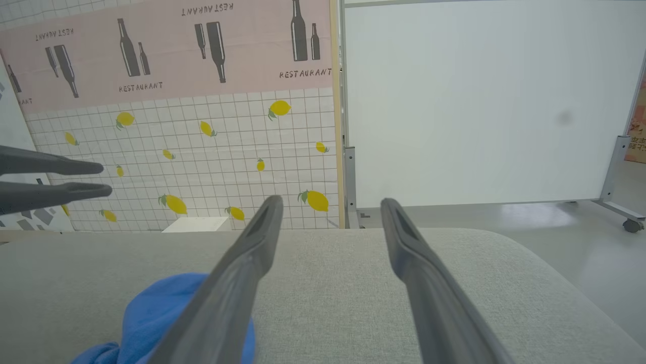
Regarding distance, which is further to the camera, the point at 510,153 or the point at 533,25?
the point at 510,153

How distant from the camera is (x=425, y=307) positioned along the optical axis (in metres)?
0.068

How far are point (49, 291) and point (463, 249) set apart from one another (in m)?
0.611

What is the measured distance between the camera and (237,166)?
3.106ft

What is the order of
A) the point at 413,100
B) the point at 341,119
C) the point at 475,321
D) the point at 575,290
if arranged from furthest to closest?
the point at 413,100 > the point at 341,119 > the point at 575,290 > the point at 475,321

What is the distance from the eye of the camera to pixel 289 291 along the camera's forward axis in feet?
1.039

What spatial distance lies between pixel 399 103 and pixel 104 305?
103.3 cm

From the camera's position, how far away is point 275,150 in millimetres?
915

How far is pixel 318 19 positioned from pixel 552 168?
115.2 centimetres

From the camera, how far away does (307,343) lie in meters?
0.250

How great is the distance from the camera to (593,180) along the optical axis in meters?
1.075

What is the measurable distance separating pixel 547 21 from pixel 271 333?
51.99 inches

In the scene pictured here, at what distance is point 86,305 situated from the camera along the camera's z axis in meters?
0.307

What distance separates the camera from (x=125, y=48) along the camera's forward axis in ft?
2.709

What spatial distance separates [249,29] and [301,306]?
826mm

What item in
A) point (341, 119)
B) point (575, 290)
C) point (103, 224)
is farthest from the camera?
point (103, 224)

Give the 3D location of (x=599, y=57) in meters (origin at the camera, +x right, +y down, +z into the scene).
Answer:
(1.078, -0.478, 0.915)

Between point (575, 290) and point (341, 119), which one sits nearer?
point (575, 290)

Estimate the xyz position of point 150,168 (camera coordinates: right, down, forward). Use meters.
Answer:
(-0.681, -0.045, 0.975)

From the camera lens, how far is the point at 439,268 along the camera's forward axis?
0.242ft

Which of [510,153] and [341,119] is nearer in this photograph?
[341,119]

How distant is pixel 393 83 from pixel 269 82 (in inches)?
19.23

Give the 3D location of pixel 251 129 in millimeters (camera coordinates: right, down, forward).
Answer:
(-258, -182, 896)
